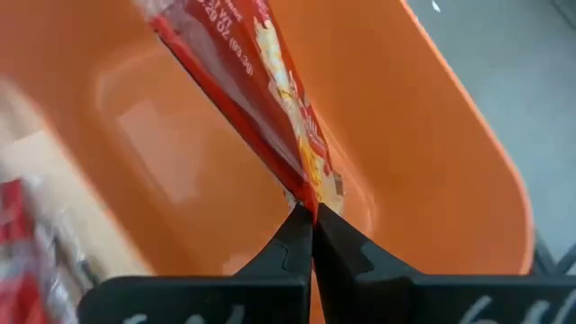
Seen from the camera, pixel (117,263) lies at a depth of 0.20 meters.
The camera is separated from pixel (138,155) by 0.21 meters.
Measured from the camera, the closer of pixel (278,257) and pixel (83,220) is pixel (278,257).
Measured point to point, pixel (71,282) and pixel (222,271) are 0.10 meters apart.
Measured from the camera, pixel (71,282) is 0.19 meters away.
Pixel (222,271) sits 0.21 meters from the camera.
